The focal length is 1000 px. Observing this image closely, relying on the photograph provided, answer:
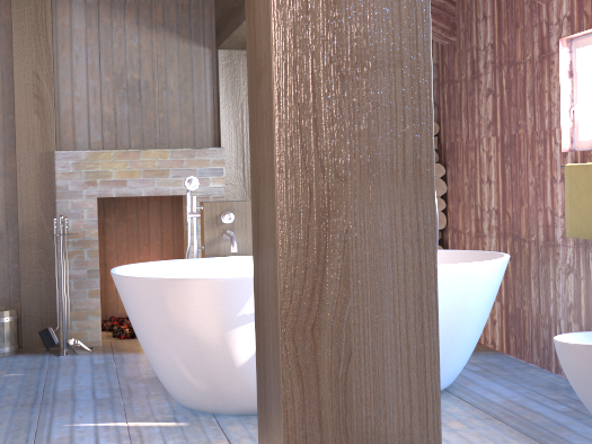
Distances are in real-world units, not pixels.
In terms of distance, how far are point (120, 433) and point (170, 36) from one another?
11.1 ft

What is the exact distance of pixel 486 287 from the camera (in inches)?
186

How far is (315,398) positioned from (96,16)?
567 cm

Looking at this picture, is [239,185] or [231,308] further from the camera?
[239,185]

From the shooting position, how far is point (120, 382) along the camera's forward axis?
5.41 m

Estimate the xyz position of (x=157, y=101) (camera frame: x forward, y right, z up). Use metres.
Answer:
(6.89, -0.96, 0.83)

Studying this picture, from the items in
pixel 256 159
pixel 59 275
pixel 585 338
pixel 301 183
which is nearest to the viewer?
pixel 301 183

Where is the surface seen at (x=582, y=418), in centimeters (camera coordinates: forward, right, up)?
(431, 123, -84)

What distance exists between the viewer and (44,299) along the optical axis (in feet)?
21.9

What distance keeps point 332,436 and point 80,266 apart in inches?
207

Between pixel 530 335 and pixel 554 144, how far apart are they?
1.11 m

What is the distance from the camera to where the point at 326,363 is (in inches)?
61.1

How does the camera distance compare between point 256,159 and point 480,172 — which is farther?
point 480,172

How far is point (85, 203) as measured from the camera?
660 cm

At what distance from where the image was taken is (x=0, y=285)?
22.0 ft

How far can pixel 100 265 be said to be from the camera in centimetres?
801

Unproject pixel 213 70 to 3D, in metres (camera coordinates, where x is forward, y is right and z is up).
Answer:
(6.97, -0.58, 1.06)

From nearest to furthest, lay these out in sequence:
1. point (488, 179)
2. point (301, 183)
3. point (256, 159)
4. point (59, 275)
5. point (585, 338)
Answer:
point (301, 183) < point (256, 159) < point (585, 338) < point (488, 179) < point (59, 275)

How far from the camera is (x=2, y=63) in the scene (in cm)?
666

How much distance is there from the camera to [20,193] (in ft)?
21.8

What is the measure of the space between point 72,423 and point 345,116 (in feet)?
10.9

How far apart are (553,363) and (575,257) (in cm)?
65

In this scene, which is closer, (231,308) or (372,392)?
(372,392)
